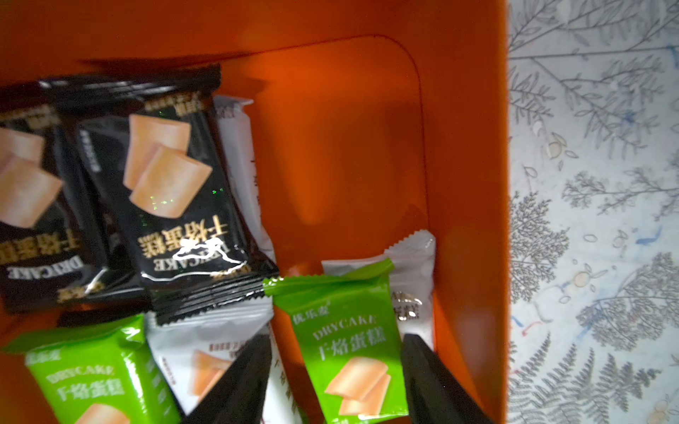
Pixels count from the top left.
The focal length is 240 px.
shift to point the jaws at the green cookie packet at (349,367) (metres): 0.005 right, 0.013 down
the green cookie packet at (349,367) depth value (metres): 0.102
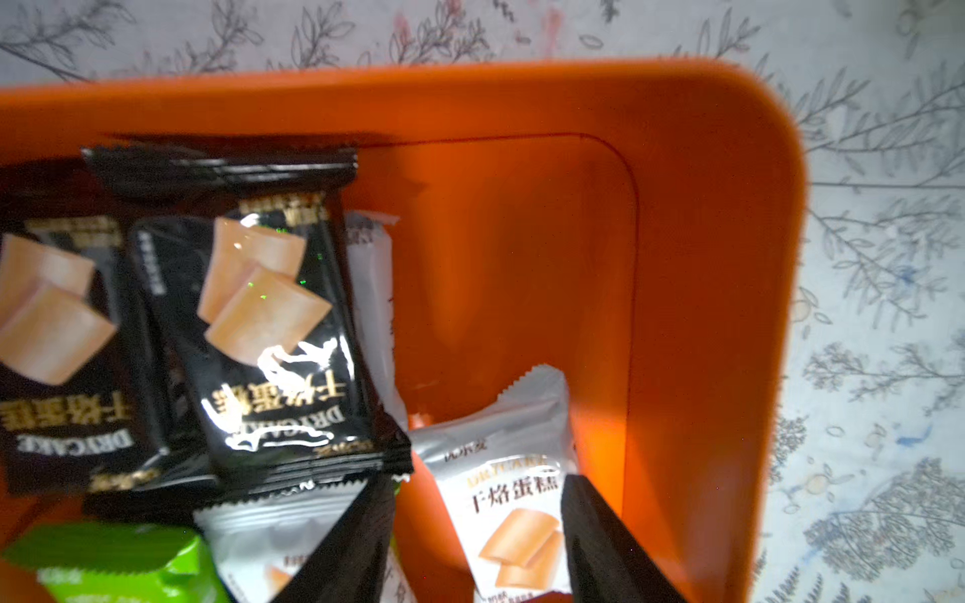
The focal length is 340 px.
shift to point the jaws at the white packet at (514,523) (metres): 0.012 right, 0.025 down
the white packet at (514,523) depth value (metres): 0.113
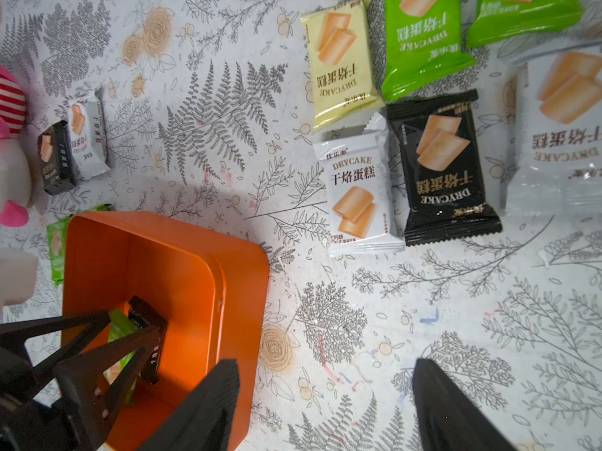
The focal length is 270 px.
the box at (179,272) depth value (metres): 0.270
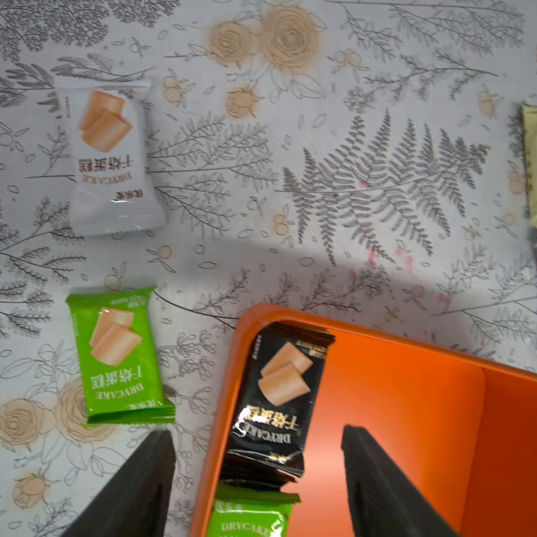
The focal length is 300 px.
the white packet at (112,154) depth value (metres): 0.179
